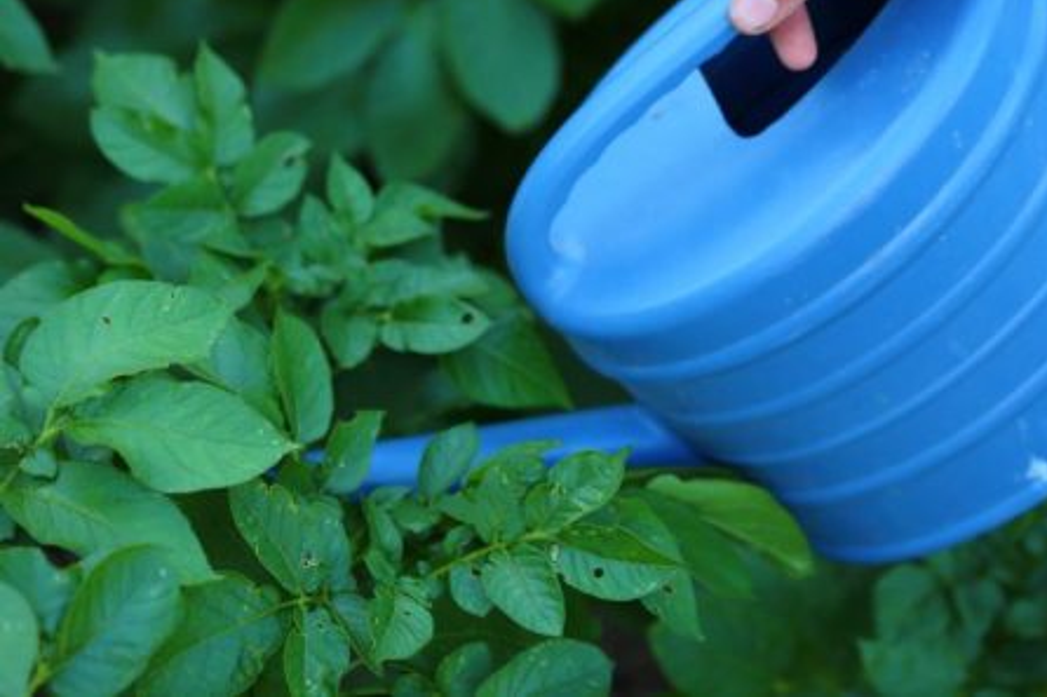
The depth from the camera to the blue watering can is 4.5 feet.
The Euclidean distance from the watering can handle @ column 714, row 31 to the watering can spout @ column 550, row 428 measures 0.7 feet.
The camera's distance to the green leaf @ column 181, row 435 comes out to 4.2 feet.
